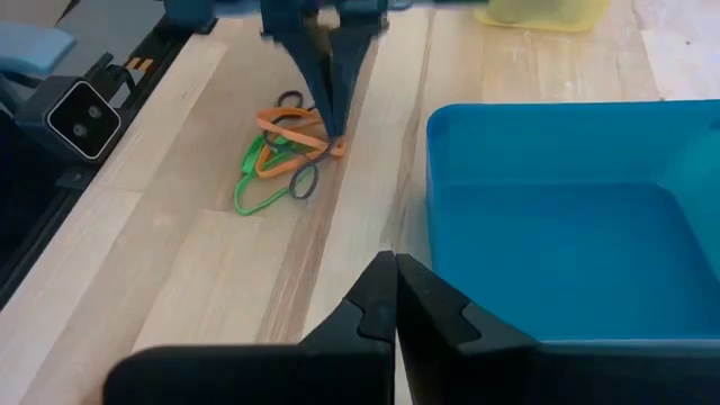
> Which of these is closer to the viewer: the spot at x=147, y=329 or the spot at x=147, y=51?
the spot at x=147, y=329
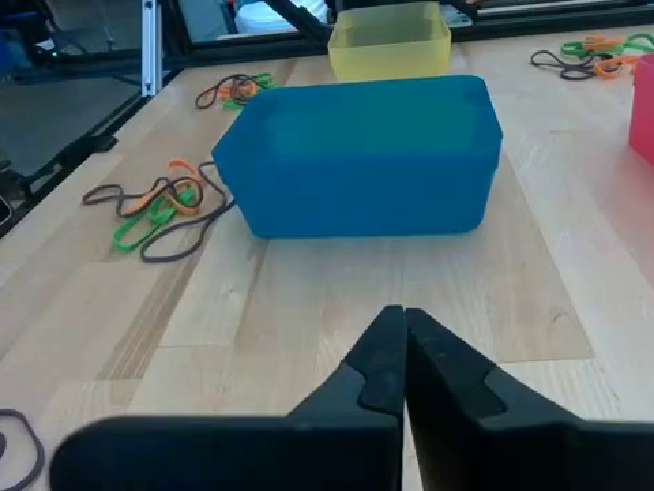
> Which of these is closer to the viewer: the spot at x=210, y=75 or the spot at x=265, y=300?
the spot at x=265, y=300
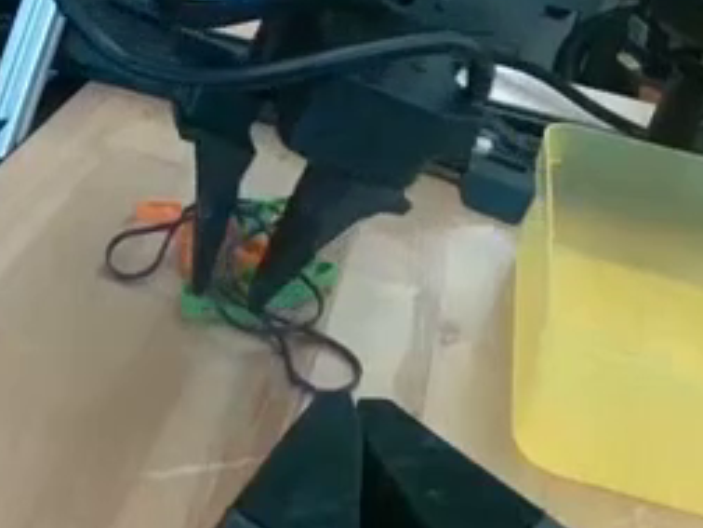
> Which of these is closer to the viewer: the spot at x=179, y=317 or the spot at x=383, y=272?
the spot at x=179, y=317
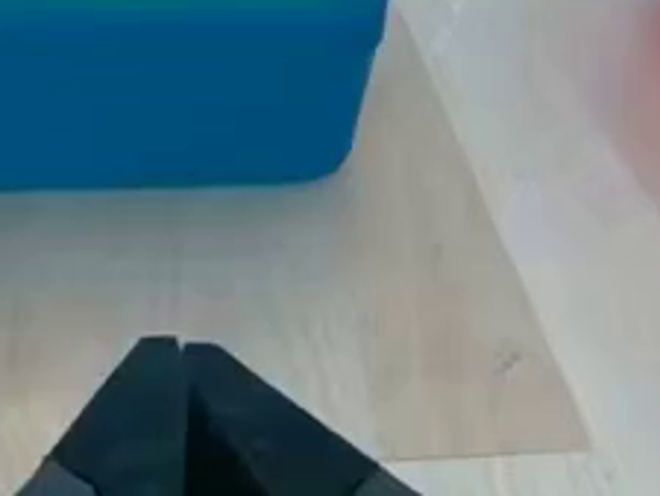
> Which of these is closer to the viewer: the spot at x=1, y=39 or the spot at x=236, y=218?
the spot at x=1, y=39
